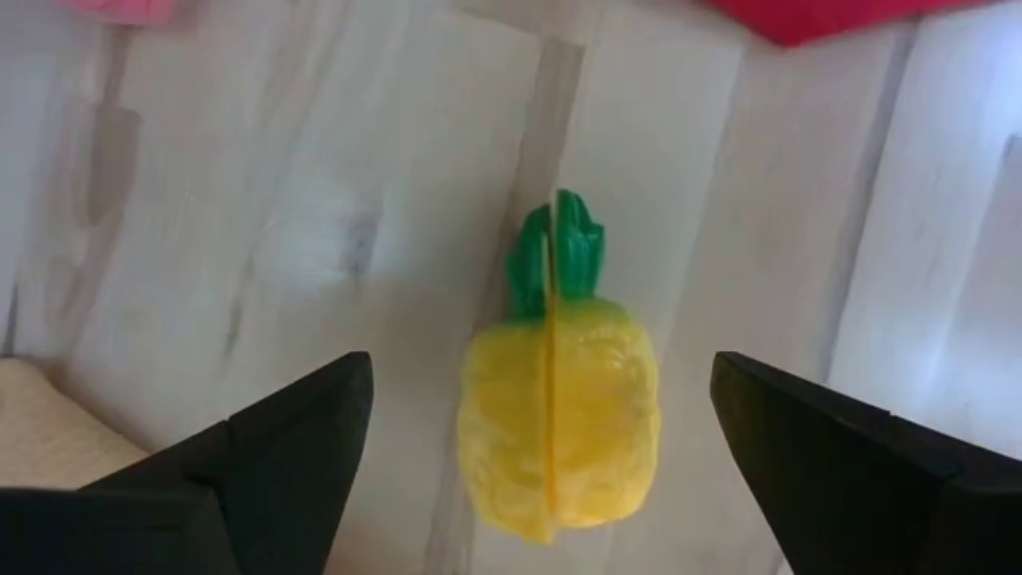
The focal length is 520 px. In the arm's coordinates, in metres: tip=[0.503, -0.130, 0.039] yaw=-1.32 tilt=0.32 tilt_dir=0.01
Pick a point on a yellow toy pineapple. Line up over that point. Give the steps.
Yellow toy pineapple: pixel (559, 408)
Spot straight below the gripper: (555, 372)
Offset right in the image ~ 0.001 m
Offset up in the image ~ -0.008 m
Image right, in the arm's axes = (cos(yaw), sin(yaw)) = (cos(-1.32), sin(-1.32)) = (0.248, -0.969)
Image up, in the arm's axes = (-sin(yaw), cos(yaw)) = (0.969, 0.248)
Move = offset right * image right + offset up * image up = 0.001 * (0.248, -0.969) + (-0.008) * (0.969, 0.248) = (-0.008, -0.003) m
Target = tip + move = (0.503, -0.130) + (-0.008, -0.003) = (0.495, -0.133) m
Distance to move = sqrt((-0.008)**2 + (-0.003)**2) = 0.009 m
Already lined up (within 0.02 m)? 0.009 < 0.02, so yes
